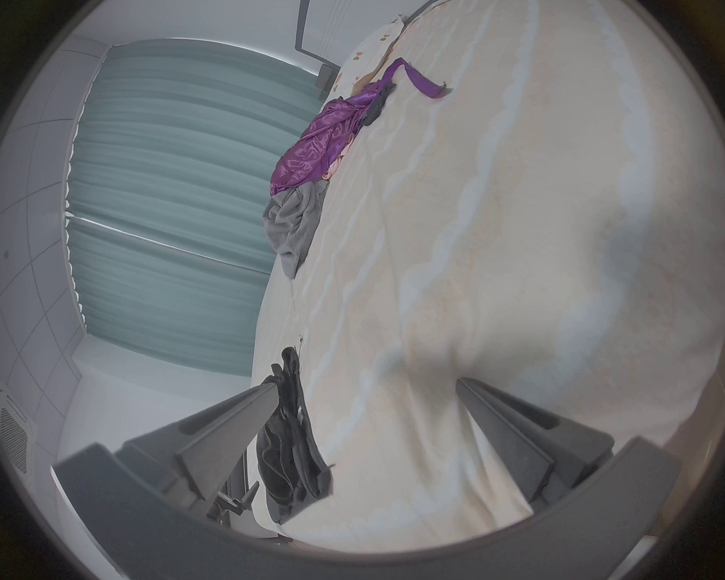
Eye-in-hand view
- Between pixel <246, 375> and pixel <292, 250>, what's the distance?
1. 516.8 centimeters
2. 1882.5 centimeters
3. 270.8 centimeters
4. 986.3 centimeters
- 3
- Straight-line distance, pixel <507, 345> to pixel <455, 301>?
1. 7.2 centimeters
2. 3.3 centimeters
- 2
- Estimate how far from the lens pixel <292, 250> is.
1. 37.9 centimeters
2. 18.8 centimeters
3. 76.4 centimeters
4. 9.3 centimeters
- 1
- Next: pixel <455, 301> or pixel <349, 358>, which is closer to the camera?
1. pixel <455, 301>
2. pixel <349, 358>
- 1
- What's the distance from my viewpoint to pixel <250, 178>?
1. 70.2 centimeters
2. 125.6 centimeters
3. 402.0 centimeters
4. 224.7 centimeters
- 2
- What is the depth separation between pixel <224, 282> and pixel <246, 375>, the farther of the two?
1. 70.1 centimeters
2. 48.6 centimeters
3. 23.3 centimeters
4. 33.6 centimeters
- 1
